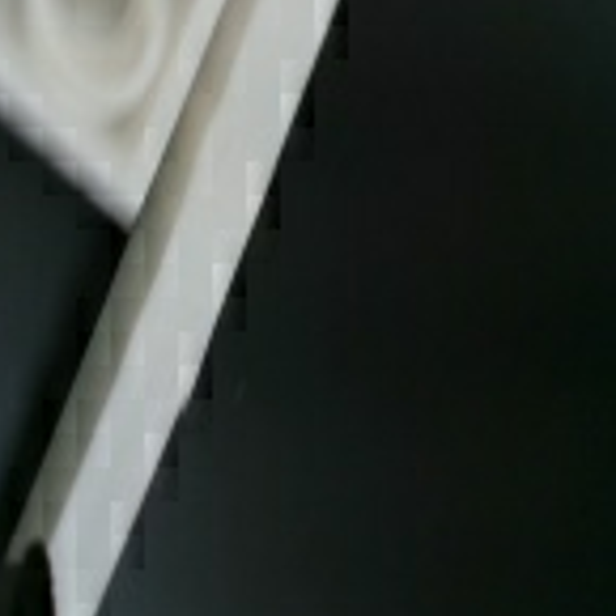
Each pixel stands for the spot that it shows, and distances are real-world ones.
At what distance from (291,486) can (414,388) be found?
0.054 m

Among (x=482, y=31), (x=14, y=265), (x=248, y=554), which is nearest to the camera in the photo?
(x=14, y=265)

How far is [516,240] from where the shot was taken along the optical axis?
265 millimetres

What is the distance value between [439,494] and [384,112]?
0.106 m

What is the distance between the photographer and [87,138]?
0.559 ft

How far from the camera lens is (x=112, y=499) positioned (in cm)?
19.5

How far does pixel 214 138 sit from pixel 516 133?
12.4 cm

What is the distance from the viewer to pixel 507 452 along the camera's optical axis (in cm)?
29.6

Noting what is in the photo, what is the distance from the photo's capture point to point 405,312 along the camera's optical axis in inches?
10.14

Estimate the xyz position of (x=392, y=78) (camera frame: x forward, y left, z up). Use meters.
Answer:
(0.227, -0.029, 0.044)

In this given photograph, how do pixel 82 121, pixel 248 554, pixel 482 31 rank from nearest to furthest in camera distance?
pixel 82 121, pixel 482 31, pixel 248 554

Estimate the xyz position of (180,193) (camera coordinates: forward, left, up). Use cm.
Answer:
(18.6, 3.6, 1.8)

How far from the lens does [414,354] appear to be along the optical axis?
265mm

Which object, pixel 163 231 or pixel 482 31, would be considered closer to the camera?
pixel 163 231

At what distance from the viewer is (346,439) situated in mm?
264

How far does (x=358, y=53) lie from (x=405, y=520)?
0.121m

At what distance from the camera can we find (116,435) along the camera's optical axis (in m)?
0.191

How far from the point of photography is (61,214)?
201 millimetres

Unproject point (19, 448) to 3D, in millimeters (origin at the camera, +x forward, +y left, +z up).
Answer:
(217, 94, -26)

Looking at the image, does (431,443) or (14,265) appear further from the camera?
(431,443)

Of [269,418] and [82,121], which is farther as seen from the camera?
[269,418]

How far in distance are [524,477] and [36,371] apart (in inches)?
8.11

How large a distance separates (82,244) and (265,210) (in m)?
0.059
